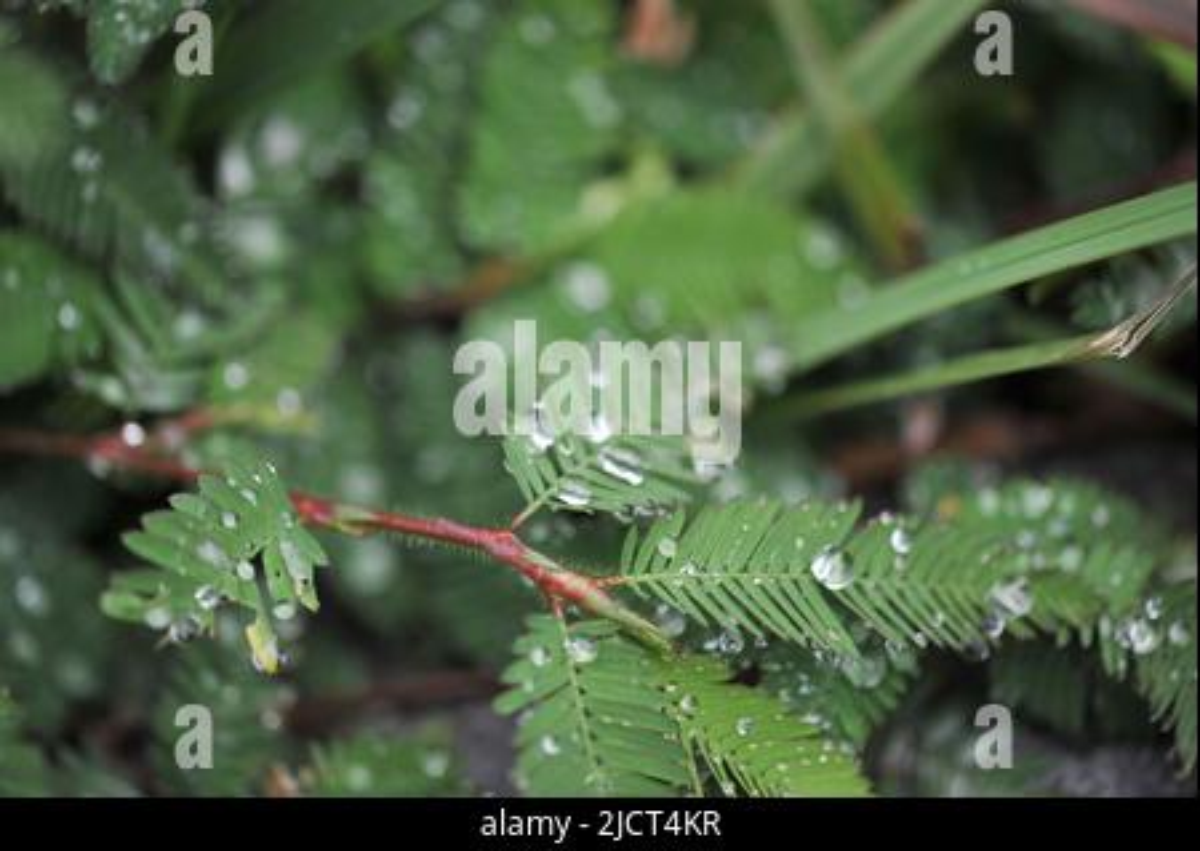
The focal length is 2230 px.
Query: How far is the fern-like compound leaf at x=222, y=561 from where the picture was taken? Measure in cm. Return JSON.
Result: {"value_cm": 21}
